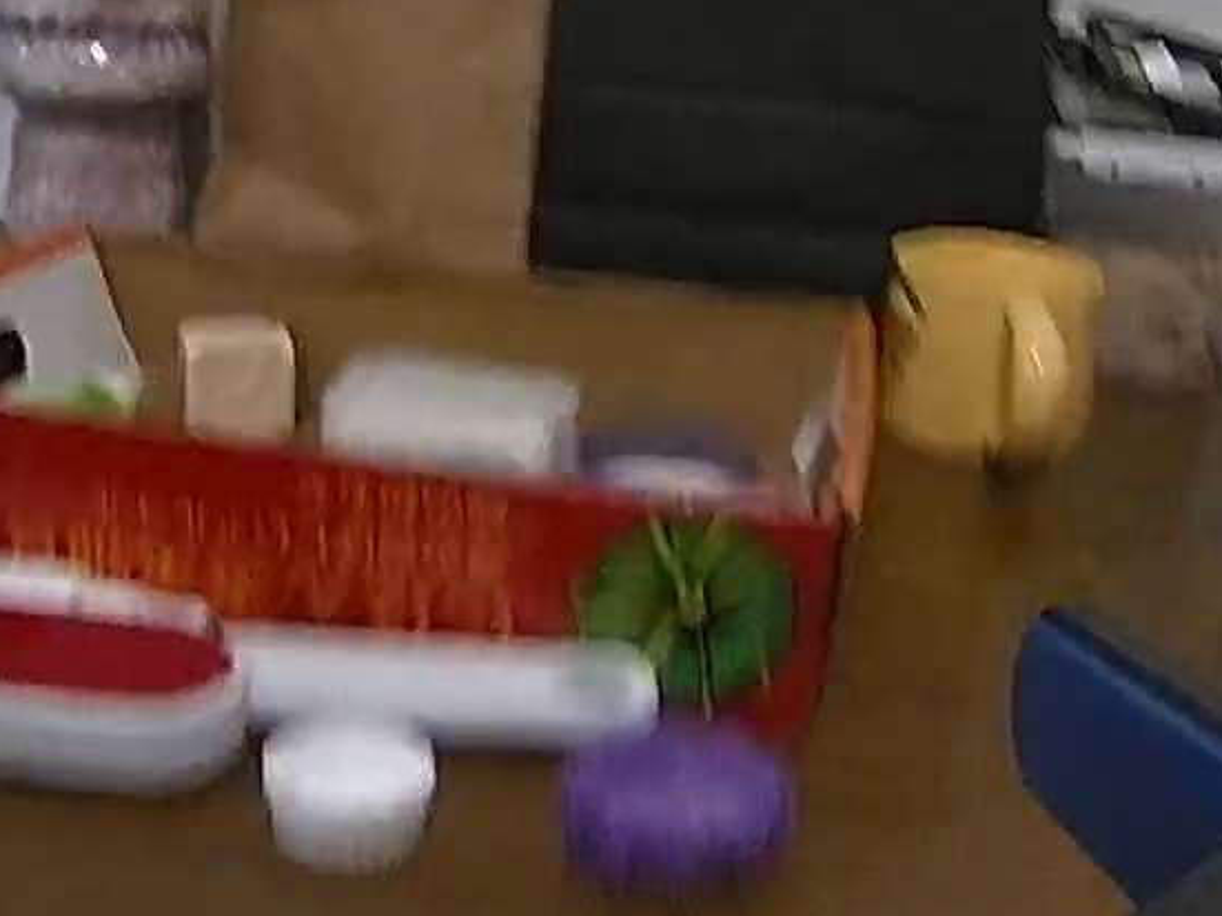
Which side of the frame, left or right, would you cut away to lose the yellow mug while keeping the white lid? right
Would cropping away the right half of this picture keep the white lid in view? yes
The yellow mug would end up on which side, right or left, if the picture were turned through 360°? right
